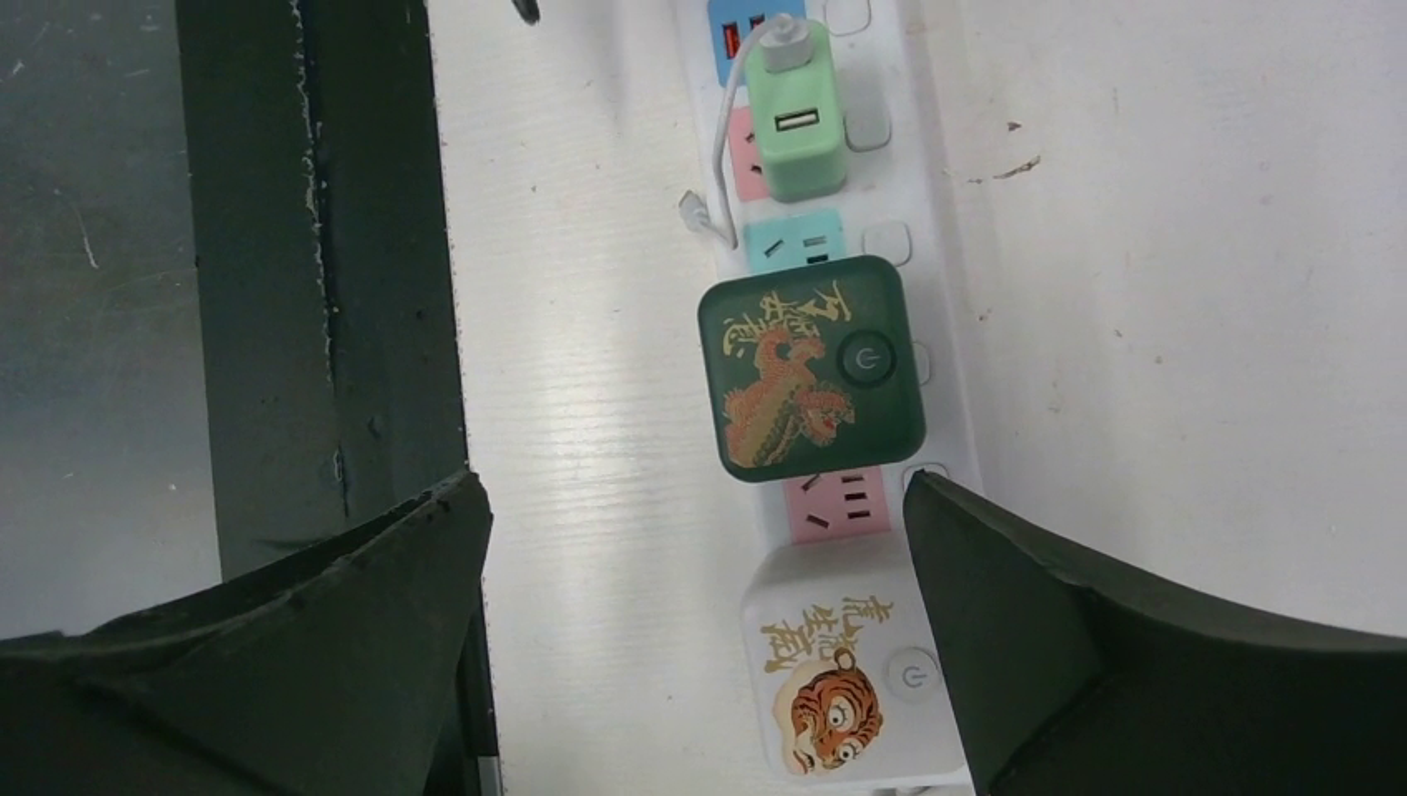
**How wide must the gripper open to fit around the dark green cube plug at 803,327? Roughly is fine.**
54 mm

**How far does the light green plug at 798,123 lie from the point of view of this shot? Roughly is fine.**
205 mm

